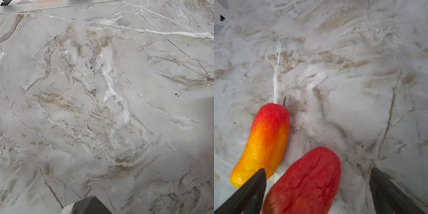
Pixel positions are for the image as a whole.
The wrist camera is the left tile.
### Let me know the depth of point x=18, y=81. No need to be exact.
423 millimetres

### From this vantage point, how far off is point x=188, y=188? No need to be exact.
413 millimetres

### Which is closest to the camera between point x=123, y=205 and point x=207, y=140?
point x=123, y=205

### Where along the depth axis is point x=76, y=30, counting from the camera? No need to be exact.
498 millimetres

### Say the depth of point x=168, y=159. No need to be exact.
426 millimetres

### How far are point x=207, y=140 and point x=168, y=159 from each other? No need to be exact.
73 millimetres

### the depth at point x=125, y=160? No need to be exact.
408 millimetres

